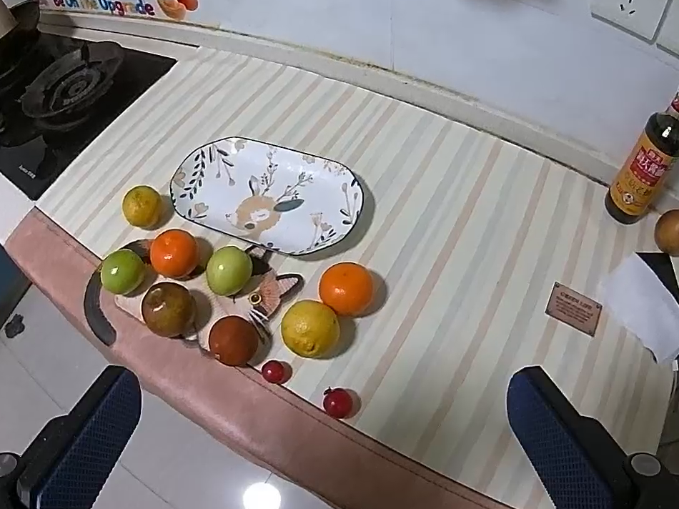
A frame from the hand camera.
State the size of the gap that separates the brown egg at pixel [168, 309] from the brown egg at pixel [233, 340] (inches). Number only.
1.5

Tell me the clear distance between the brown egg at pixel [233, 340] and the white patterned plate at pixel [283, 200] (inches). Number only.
4.4

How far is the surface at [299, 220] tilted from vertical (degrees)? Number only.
88

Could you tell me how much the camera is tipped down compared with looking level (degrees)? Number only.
60

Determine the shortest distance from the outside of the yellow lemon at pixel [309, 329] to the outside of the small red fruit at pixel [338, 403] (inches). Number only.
1.5

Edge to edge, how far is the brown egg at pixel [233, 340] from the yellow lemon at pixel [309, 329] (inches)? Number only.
1.2

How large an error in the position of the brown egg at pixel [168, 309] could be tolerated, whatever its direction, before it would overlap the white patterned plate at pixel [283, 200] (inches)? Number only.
4.2

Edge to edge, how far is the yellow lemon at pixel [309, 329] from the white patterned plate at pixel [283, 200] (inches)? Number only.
3.8

